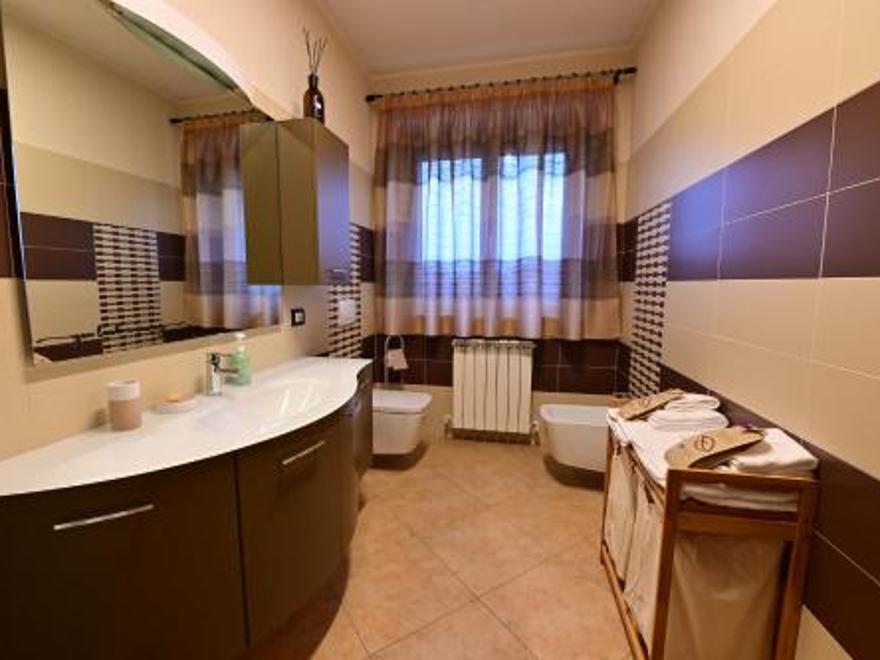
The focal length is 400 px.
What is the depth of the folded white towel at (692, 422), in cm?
137.4
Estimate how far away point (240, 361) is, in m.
1.623
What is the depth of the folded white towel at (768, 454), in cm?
105.4
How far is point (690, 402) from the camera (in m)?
1.471
